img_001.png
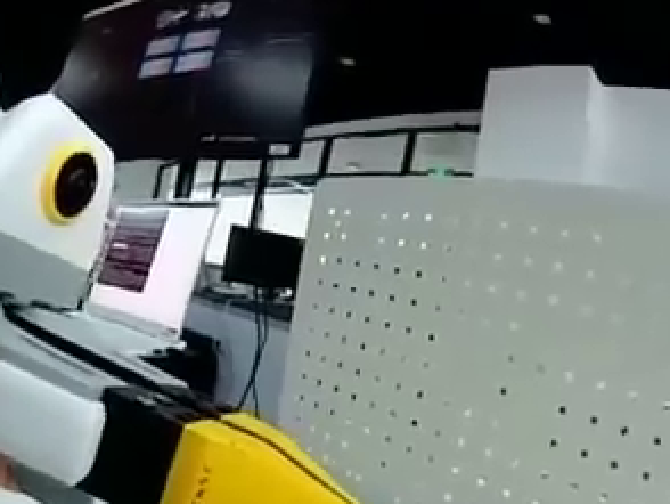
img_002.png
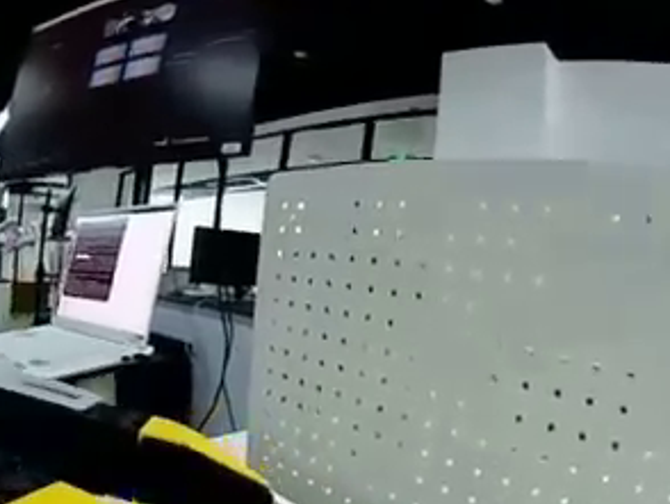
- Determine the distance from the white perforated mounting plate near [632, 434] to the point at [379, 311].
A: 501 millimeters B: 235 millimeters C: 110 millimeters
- B: 235 millimeters
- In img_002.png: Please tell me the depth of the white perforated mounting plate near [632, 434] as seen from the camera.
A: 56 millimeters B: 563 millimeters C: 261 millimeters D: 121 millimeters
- C: 261 millimeters
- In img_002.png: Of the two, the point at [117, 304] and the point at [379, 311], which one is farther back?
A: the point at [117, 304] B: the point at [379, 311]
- A: the point at [117, 304]
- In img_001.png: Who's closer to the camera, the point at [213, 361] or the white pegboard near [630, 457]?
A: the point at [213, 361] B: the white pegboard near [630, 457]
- B: the white pegboard near [630, 457]
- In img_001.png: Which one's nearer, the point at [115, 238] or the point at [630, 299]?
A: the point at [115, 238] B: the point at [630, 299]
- B: the point at [630, 299]
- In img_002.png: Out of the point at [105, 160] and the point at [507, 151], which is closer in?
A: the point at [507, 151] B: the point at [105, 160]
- B: the point at [105, 160]
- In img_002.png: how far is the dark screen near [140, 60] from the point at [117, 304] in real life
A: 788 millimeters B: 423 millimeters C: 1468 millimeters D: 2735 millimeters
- B: 423 millimeters
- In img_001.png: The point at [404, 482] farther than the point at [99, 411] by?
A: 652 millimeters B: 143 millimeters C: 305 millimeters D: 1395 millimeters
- C: 305 millimeters
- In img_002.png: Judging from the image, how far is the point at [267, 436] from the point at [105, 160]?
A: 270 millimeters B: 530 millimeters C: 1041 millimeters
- B: 530 millimeters
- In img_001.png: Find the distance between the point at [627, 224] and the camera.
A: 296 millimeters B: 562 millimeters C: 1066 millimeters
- A: 296 millimeters
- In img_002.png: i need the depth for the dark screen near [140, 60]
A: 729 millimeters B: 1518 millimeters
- A: 729 millimeters
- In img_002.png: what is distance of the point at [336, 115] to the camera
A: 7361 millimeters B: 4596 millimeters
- B: 4596 millimeters
